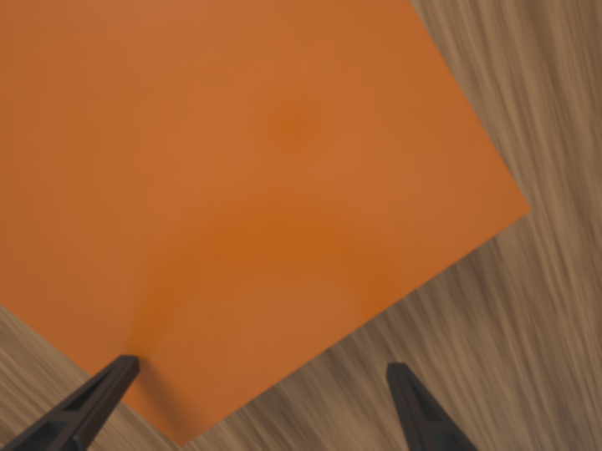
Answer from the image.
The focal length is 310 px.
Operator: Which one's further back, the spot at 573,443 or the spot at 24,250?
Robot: The spot at 573,443, by depth.
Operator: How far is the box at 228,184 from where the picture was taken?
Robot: 4 inches.
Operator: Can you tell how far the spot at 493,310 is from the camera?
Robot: 7 inches, roughly.
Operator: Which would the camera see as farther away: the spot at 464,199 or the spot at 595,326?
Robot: The spot at 595,326 sits farther back.
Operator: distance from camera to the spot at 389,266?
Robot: Roughly 4 inches.
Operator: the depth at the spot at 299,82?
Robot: About 3 inches from the camera.
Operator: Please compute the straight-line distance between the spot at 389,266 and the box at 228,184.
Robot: Around 2 inches.
